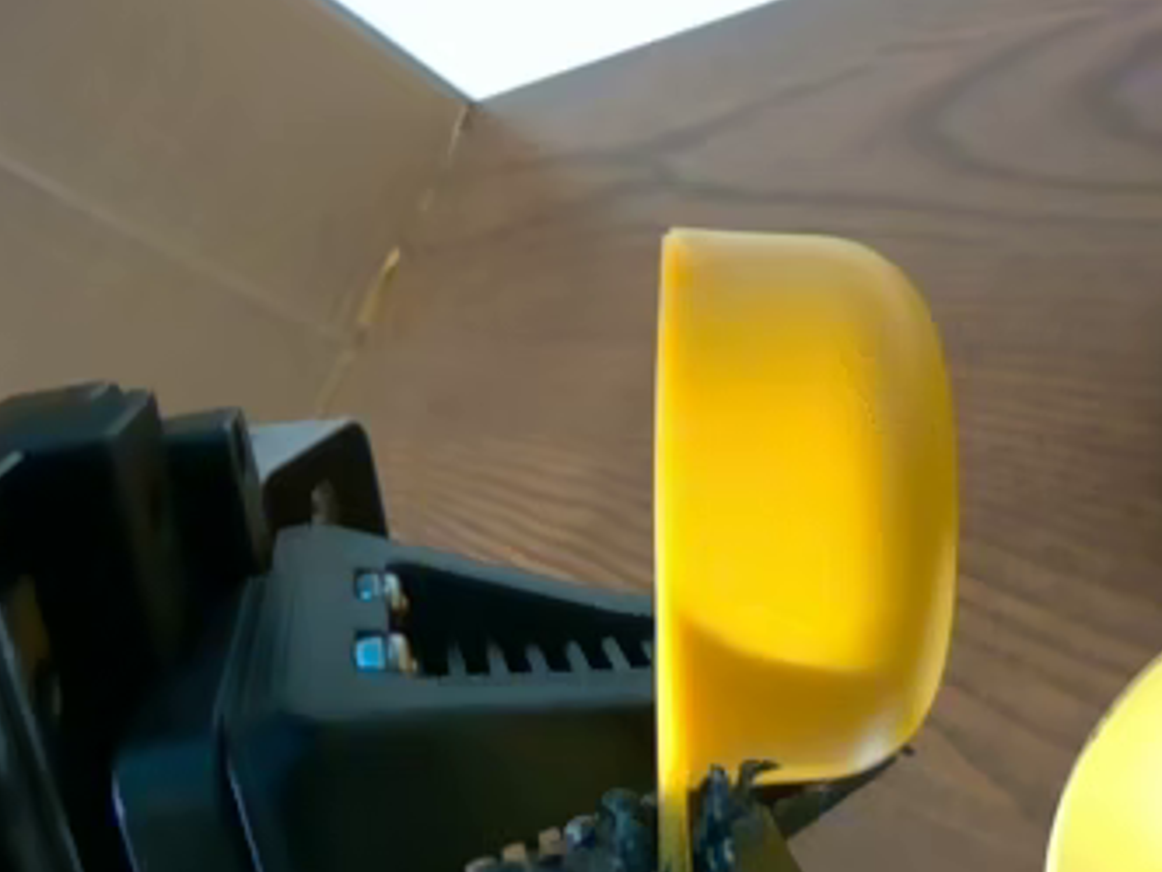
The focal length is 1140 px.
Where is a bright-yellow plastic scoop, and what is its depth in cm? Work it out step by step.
Pixel: (803, 365)
Endpoints: (659, 681), (936, 681)
Apparent size = 936 − 659 = 277 px
Physical size ≈ 2.6 cm
Depth = focal length × physical size ÷ apparent size = 1140 × 2.6 ÷ 277 = 10.7 cm
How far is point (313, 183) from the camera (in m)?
0.848
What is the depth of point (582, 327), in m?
0.622
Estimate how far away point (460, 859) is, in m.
0.111
